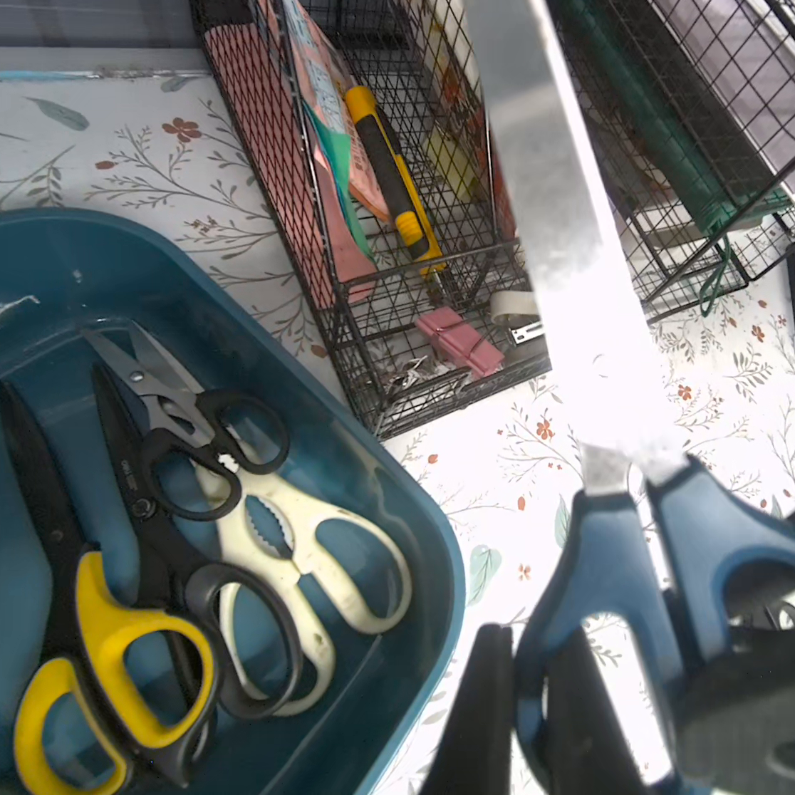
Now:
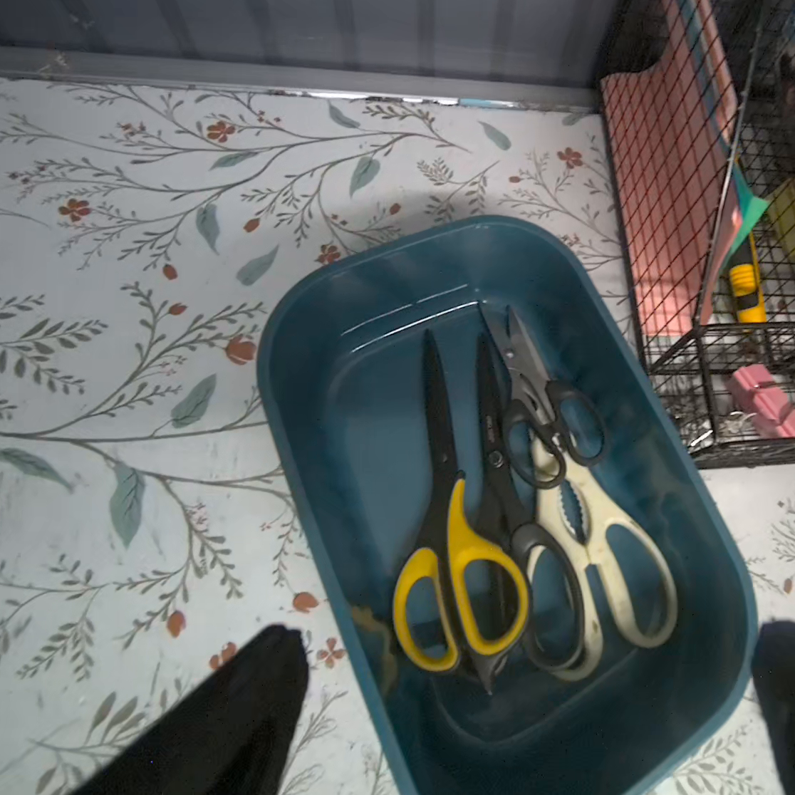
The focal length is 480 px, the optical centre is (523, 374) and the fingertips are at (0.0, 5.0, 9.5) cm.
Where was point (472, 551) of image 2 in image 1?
[125, 633]
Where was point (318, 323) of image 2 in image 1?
out of view
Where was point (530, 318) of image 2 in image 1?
[161, 327]
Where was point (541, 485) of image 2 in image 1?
[214, 515]
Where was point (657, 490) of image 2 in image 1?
[365, 466]
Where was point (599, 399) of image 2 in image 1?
[269, 394]
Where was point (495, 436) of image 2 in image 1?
[137, 482]
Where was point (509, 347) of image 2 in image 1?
[136, 369]
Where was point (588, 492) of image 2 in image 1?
[280, 500]
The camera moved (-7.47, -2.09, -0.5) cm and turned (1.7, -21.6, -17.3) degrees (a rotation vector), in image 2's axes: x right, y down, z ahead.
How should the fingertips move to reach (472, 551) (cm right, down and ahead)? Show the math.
Same point in image 1: (125, 633)
Lens distortion: small
Corrected for the turn = (125, 633) rotated by (-1.7, 21.6, 17.3) degrees = (317, 514)
Parallax in x = 317 - 472 = -155 px
Pixels from centre = 317 - 523 = -206 px
Depth = (focal length * move right - pixels from centre * move ahead) / parallax = (480 * (-7.47) - (-206) * (-0.5)) / (-155) = (-3585.6 - 103) / (-155) = -3688.6 / (-155) = 23.8 cm
Right of the camera: about -2.5 cm
Down from the camera: about 8.2 cm
From the fingertips = (right, down, depth) - fingertips = (-2.5, 8.2, 23.8) - (0.0, 5.0, 9.5) = (-2.5, 3.2, 14.3) cm
Would the fingertips close on that exact spot? no
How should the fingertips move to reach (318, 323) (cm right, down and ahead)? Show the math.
Same point in image 1: out of view, so can't triangulate
Depth by eye: about 24.8 cm
Right of the camera = (x - centre x) * depth / focal length = (318 - 523) * 24.8 / 480 = -10.6 cm
Down from the camera = (y - centre y) * depth / focal length = (323 - 374) * 24.8 / 480 = -2.6 cm
From the fingertips = (right, down, depth) - fingertips = (-10.6, -2.6, 24.8) - (0.0, 5.0, 9.5) = (-10.6, -7.6, 15.3) cm
Would the fingertips close on that exact spot? no
